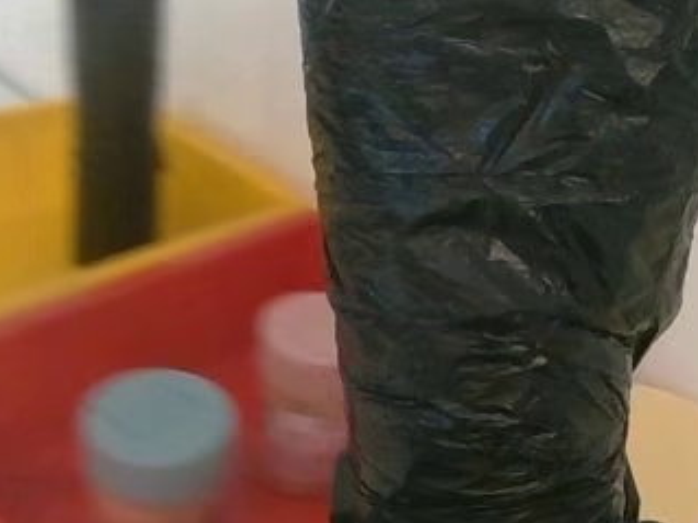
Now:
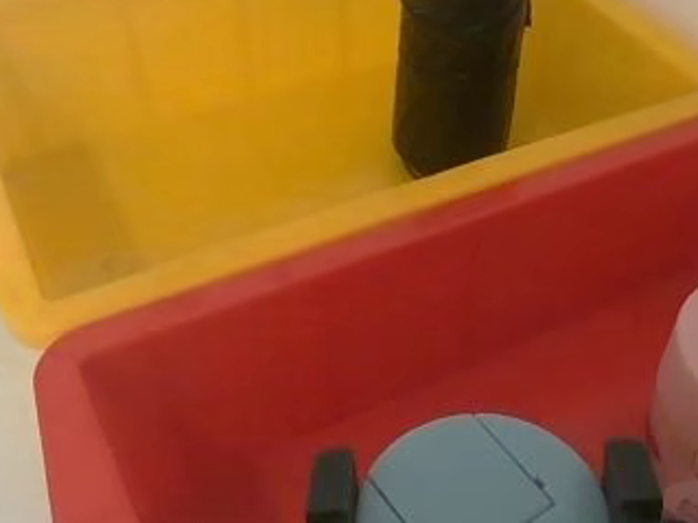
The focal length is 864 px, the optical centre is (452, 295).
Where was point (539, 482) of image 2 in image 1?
[184, 388]
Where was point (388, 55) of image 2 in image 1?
[63, 201]
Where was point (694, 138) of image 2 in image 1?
[278, 231]
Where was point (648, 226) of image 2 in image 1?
[258, 290]
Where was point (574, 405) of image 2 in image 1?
hidden
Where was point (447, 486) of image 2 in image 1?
[133, 396]
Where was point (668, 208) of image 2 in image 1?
[270, 278]
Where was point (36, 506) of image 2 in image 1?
out of view
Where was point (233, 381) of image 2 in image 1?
out of view
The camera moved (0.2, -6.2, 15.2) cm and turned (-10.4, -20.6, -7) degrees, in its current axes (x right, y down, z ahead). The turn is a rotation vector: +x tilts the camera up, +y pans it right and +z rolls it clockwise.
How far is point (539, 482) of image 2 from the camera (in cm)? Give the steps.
Match in image 1: (184, 388)
Lens distortion: small
Corrected for the turn = (184, 388) rotated by (10.4, 20.6, 7) degrees = (504, 216)
Parallax in y = 216 − 482 = -266 px
Pixels from centre = 216 − 295 = -79 px
Depth = (focal length × move down − pixels from centre × move ahead) ÷ parallax = (864 × (-6.2) − (-79) × 15.2) ÷ (-266) = (-5356.8 − (-1200.8)) ÷ (-266) = -4156 ÷ (-266) = 15.6 cm
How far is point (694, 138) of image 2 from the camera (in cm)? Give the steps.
Match in image 1: (278, 231)
Lens distortion: small
Corrected for the turn = (278, 231) rotated by (10.4, 20.6, 7) degrees = (611, 67)
Parallax in x = 611 − 694 = -83 px
Pixels from centre = 611 − 452 = 159 px
Depth = (focal length × move right − pixels from centre × move ahead) ÷ parallax = (864 × 0.2 − 159 × 15.2) ÷ (-83) = (172.8 − 2416.8) ÷ (-83) = -2244 ÷ (-83) = 27.0 cm
